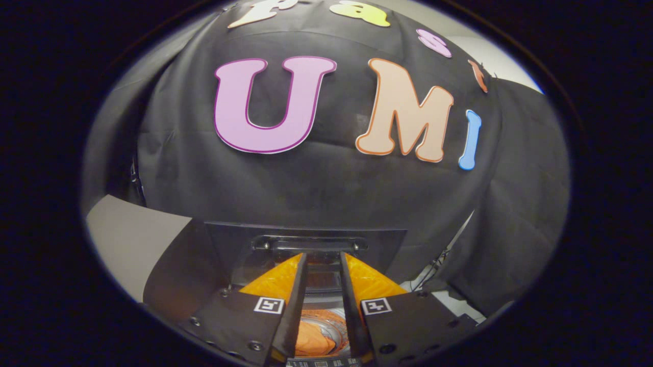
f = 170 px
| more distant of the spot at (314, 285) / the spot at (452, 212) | spot at (452, 212) |
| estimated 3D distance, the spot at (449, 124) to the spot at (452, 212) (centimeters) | 42 |
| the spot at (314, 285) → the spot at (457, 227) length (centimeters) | 75 |
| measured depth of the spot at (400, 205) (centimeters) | 50 |
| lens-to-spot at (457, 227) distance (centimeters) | 64 |
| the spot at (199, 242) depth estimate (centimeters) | 21 |
